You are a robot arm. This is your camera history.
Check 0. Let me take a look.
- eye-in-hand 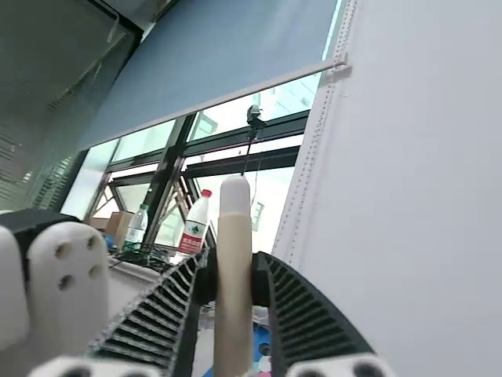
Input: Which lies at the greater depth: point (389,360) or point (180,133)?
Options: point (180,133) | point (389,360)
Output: point (180,133)
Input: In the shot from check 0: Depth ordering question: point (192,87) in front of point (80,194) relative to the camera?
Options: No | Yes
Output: Yes
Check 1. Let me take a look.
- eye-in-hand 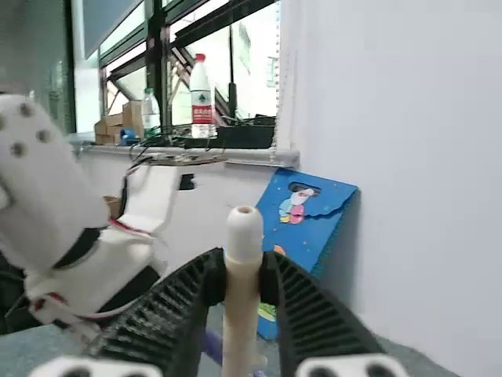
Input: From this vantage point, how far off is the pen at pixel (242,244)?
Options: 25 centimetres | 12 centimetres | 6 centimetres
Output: 12 centimetres
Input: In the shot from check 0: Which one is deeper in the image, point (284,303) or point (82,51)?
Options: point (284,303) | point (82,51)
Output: point (82,51)
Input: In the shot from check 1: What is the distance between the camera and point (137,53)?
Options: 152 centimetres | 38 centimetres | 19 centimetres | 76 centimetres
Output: 152 centimetres
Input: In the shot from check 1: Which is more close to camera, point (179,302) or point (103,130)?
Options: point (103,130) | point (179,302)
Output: point (179,302)
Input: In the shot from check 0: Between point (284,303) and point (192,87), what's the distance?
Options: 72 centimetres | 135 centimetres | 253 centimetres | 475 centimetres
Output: 135 centimetres
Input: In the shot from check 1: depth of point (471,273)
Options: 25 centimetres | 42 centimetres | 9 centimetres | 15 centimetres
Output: 42 centimetres
